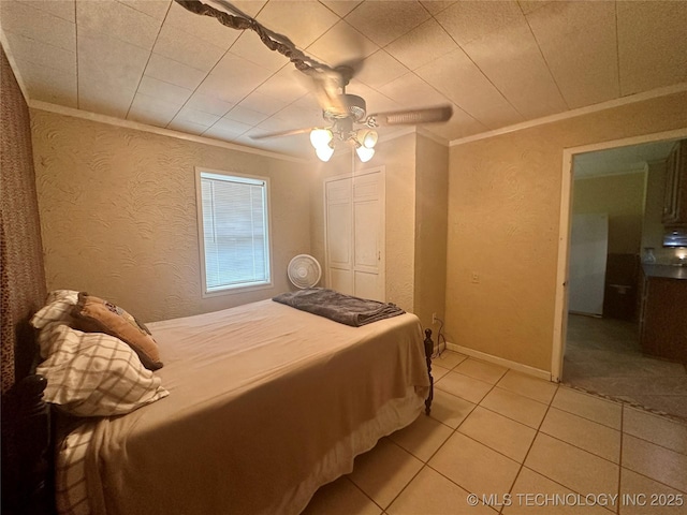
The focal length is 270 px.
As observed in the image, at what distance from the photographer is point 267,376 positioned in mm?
1305

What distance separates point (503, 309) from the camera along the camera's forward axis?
114 inches

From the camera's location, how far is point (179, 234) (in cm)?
286

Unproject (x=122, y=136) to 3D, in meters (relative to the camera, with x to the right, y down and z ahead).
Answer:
(-2.05, -1.12, 2.48)

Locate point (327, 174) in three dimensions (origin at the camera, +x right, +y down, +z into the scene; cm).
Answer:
(-22, -115, 369)

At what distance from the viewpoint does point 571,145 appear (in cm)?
239

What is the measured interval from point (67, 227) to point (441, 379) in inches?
145

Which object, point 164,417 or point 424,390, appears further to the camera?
point 424,390

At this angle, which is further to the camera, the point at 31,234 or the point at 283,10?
the point at 31,234

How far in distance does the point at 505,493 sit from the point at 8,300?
2.49m

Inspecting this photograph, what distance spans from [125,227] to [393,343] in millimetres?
2667

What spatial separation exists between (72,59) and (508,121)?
338 cm

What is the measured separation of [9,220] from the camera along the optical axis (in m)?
1.23

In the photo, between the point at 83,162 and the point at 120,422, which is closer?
the point at 120,422

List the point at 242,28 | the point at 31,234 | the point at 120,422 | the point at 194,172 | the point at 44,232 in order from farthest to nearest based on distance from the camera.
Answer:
the point at 194,172 → the point at 44,232 → the point at 31,234 → the point at 242,28 → the point at 120,422

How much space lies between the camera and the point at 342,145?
3.34 meters

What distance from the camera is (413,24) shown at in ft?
4.41

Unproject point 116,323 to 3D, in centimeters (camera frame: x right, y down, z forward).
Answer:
(-113, 33, 132)

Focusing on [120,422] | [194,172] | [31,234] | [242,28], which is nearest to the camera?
[120,422]

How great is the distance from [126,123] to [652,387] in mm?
5370

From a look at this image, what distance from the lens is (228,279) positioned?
3.34 m

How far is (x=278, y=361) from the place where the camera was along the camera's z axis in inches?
57.2

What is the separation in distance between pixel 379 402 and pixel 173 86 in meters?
2.65
